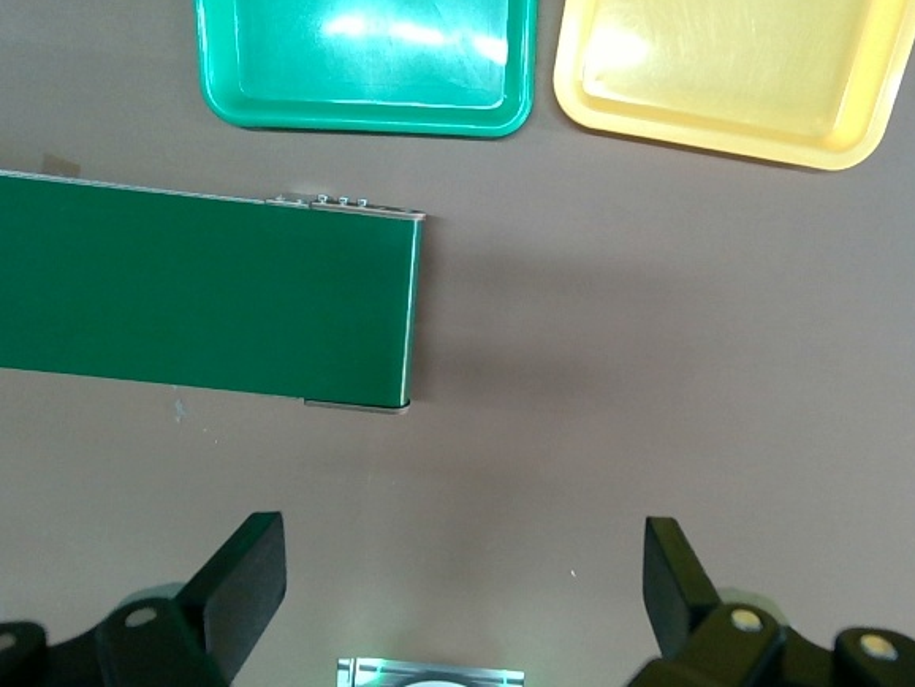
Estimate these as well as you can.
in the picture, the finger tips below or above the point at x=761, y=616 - Above.
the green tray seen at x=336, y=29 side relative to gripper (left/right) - Left.
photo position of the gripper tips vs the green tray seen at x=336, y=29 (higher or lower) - Lower.
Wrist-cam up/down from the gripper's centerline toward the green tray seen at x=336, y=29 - Up.
